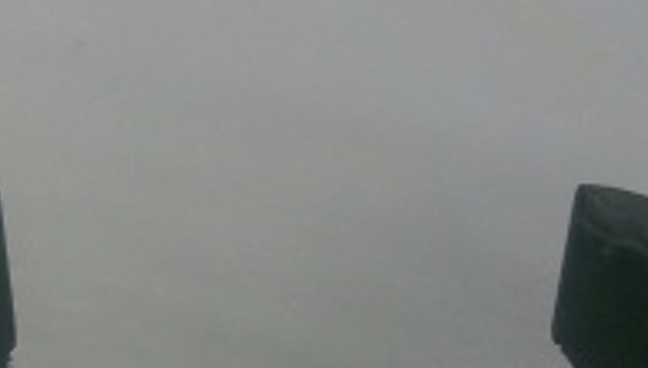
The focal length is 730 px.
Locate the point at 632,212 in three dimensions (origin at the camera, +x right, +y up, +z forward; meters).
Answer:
(0.037, -0.004, 0.092)

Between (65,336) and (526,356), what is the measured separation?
0.098 meters

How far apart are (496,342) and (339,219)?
4.4 centimetres

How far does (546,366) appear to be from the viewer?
0.155 meters

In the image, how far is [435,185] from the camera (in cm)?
17.9

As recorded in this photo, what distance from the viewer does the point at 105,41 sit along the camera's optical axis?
0.198m

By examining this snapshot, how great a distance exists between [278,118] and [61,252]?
64mm

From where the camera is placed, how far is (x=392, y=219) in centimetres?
17.3

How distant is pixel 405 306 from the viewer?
6.31 inches

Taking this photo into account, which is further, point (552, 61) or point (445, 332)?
point (552, 61)

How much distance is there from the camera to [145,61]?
19.5cm

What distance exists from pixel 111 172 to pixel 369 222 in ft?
0.208

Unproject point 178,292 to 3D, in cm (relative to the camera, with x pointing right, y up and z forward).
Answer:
(-3.2, -2.4, 15.7)

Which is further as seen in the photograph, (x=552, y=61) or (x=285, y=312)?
(x=552, y=61)

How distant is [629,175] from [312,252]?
0.263 ft

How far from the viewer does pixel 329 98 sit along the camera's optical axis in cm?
19.2

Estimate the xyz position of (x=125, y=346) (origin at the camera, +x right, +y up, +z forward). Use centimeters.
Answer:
(-4.2, -3.4, 14.9)

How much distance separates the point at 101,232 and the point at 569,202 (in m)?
0.110

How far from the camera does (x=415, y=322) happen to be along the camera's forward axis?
0.519 feet

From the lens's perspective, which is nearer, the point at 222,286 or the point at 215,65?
the point at 222,286

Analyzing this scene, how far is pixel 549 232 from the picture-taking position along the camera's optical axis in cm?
17.4
